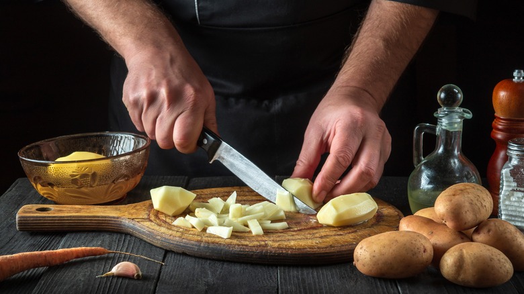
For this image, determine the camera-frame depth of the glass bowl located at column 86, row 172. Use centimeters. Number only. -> 118.4
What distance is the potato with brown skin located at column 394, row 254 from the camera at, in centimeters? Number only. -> 95.2
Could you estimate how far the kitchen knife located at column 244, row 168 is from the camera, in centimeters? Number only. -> 120.4
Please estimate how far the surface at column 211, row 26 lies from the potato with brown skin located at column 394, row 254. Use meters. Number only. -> 0.580
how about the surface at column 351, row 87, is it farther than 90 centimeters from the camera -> yes
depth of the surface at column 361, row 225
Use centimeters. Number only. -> 111.4
